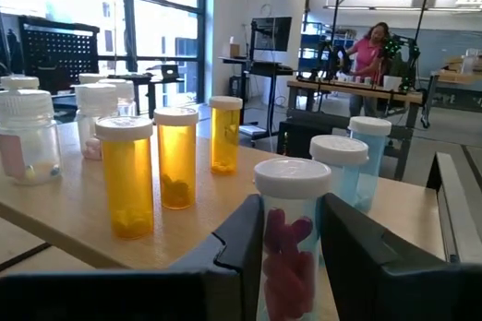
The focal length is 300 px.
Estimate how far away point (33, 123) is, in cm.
19.6
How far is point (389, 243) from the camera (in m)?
0.069
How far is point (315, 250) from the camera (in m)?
0.102
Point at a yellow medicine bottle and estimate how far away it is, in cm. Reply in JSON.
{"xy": [124, 132], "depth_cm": 13.6}
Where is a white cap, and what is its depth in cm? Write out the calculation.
Location: (290, 178)
Edge pixels: (255, 178), (330, 178)
Span in the image = 330 - 255 = 75 px
True span ≈ 2.4 cm
Depth = focal length × true span / span in the image = 300 × 2.4 / 75 = 9.6 cm
